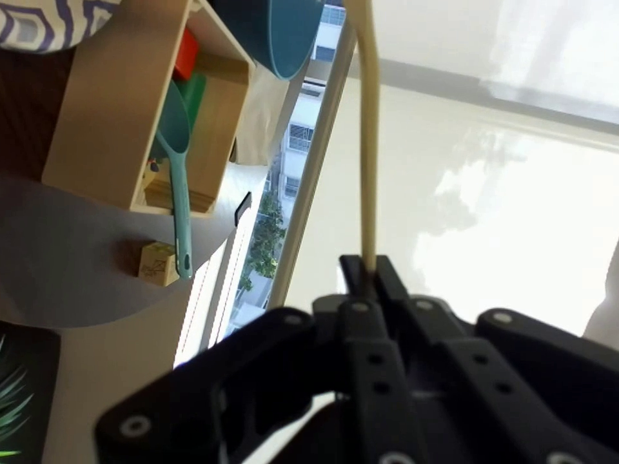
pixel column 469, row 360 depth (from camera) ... 3.9 inches
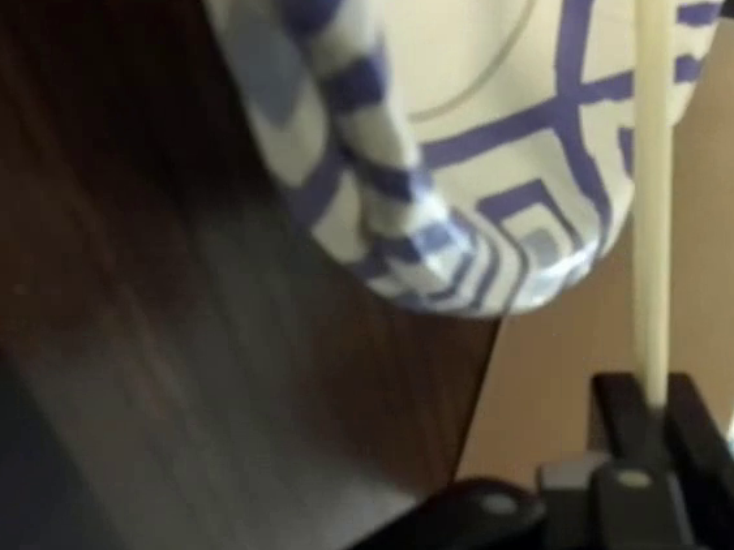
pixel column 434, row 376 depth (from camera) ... 8.6 inches
